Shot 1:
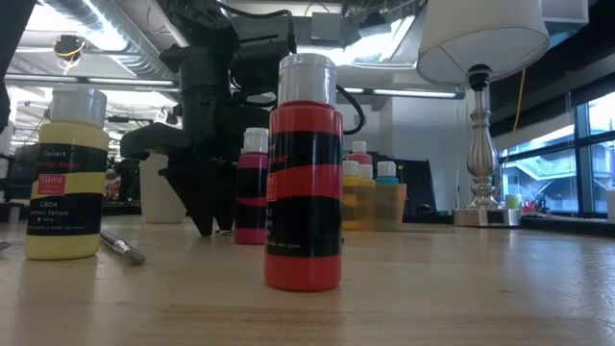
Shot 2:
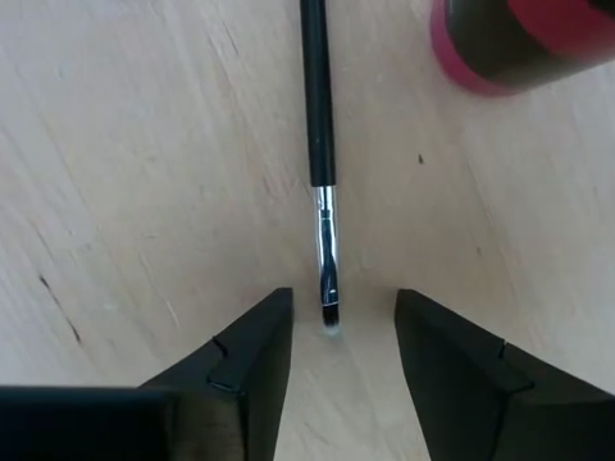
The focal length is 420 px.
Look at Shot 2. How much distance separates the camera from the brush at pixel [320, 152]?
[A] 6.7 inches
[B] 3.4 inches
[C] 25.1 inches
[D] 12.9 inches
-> B
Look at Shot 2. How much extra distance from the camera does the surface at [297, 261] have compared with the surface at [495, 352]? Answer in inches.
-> 0.9 inches.
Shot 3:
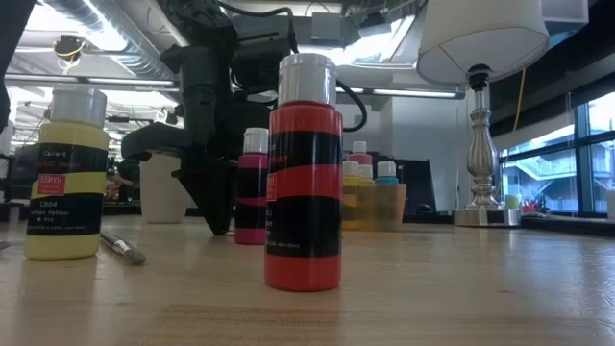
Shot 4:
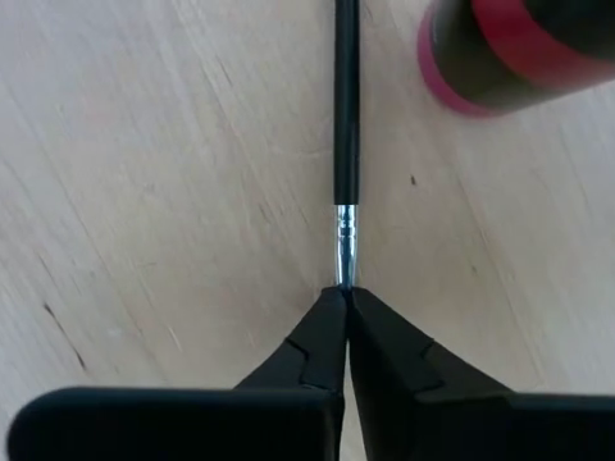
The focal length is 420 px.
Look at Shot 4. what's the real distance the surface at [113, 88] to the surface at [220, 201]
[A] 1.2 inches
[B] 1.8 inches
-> A
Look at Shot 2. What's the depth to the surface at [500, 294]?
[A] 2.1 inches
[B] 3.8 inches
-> B
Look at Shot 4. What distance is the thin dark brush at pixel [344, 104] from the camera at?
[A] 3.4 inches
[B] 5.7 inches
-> A
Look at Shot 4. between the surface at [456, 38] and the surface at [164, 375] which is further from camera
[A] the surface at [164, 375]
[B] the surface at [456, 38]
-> A
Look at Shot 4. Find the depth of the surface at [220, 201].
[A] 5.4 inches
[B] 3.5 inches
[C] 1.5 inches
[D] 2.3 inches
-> B
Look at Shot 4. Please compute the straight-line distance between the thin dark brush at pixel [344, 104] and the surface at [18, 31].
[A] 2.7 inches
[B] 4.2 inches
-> A
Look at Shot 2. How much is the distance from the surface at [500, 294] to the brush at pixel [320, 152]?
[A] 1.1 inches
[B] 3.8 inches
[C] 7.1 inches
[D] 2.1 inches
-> D
